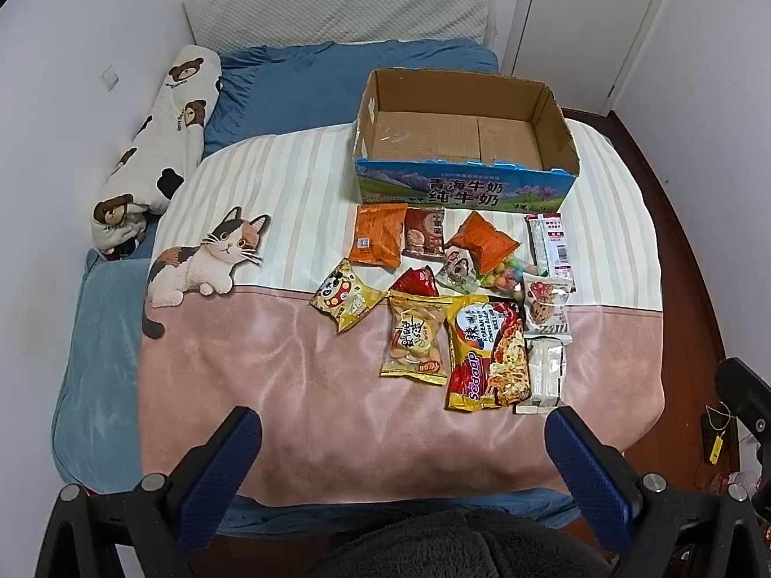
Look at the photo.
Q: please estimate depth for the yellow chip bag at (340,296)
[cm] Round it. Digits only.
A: 49
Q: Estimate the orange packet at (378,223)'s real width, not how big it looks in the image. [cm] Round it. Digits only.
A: 7
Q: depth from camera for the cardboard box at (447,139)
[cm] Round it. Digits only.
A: 62
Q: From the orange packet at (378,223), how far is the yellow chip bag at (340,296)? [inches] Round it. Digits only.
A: 5
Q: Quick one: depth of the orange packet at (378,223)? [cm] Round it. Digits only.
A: 53
